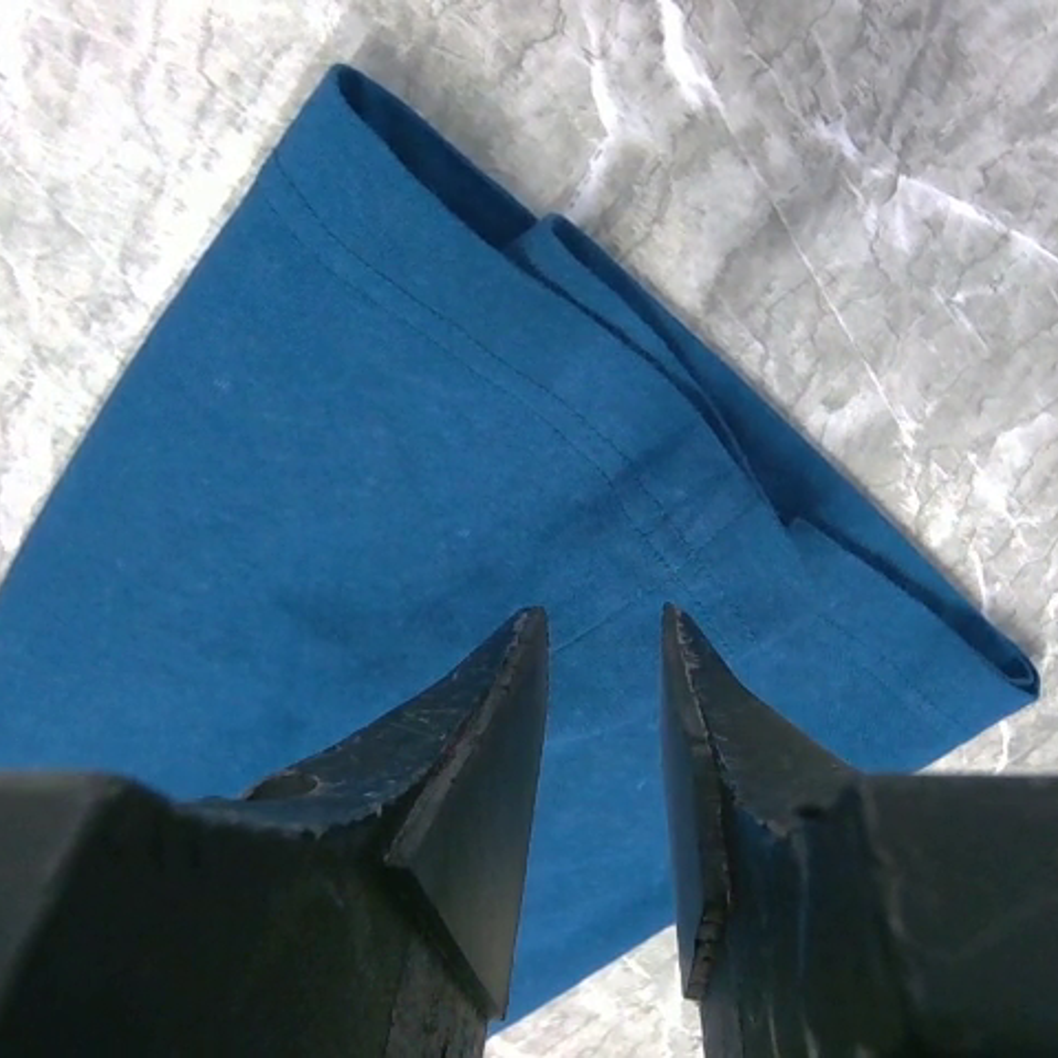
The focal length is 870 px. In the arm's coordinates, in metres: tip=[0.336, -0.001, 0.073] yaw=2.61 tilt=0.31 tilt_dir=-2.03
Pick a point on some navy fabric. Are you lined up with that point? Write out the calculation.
Navy fabric: pixel (406, 419)
Going straight down, the gripper lands at: (617, 475)
Gap right in the image ≈ -0.047 m
Gap up in the image ≈ 0.012 m
Image right, in the arm's axes = (cos(yaw), sin(yaw)) = (cos(2.61), sin(2.61)) = (-0.862, 0.507)
Image up, in the arm's axes = (-sin(yaw), cos(yaw)) = (-0.507, -0.862)
Move = gap right · image right + gap up · image up = -0.047 · (-0.862, 0.507) + 0.012 · (-0.507, -0.862) = (0.034, -0.034) m
New position = tip + move = (0.336, -0.001) + (0.034, -0.034) = (0.370, -0.035) m
Distance to move = √(0.034² + (-0.034)²) = 0.048 m
Lined up (within 0.02 m)? 0.048 ≥ 0.02, so no
